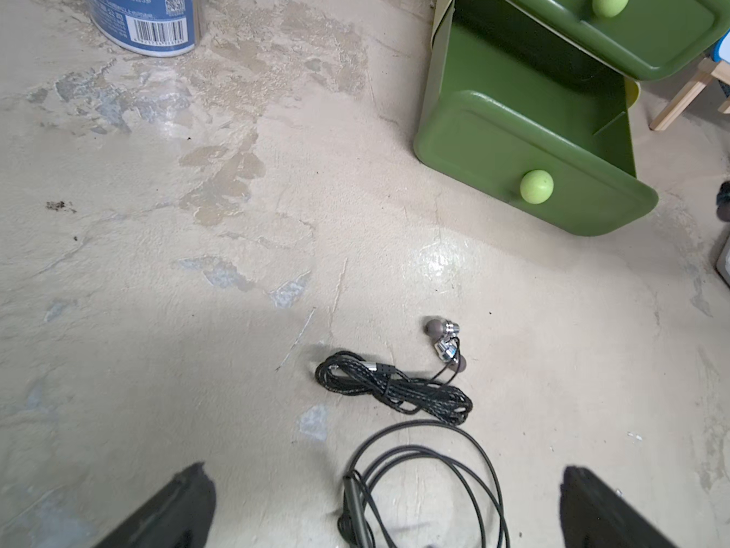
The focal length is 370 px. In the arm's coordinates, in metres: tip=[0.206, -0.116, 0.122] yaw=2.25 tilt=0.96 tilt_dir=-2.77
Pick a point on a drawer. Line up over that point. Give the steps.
Drawer: pixel (677, 13)
Going straight down, the gripper lands at: (307, 472)
Offset right in the picture ≈ 0.211 m
Offset up in the picture ≈ 0.277 m
Picture right, in the arm's axes = (cos(yaw), sin(yaw)) = (cos(2.25), sin(2.25)) = (-0.628, 0.778)
Picture up, in the arm's axes = (-sin(yaw), cos(yaw)) = (-0.778, -0.628)
Move = offset right × picture right + offset up × picture up = 0.211 × (-0.628, 0.778) + 0.277 × (-0.778, -0.628) = (-0.348, -0.010) m
New position = tip + move = (0.206, -0.116) + (-0.348, -0.010) = (-0.142, -0.126) m
Distance to move = √((-0.348)² + (-0.010)²) = 0.348 m
Lined up to begin with (within 0.02 m)? 0.348 ≥ 0.02, so no
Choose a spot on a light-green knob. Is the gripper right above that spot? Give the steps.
Light-green knob: pixel (536, 186)
Going straight down, the gripper lands at: (307, 472)
Offset right in the picture ≈ 0.142 m
Offset up in the picture ≈ 0.178 m
Picture right, in the arm's axes = (cos(yaw), sin(yaw)) = (cos(2.25), sin(2.25)) = (-0.628, 0.778)
Picture up, in the arm's axes = (-sin(yaw), cos(yaw)) = (-0.778, -0.628)
Move = offset right × picture right + offset up × picture up = 0.142 × (-0.628, 0.778) + 0.178 × (-0.778, -0.628) = (-0.228, -0.001) m
New position = tip + move = (0.206, -0.116) + (-0.228, -0.001) = (-0.022, -0.117) m
Distance to move = √((-0.228)² + (-0.001)²) = 0.228 m
Lined up (within 0.02 m)? 0.228 ≥ 0.02, so no
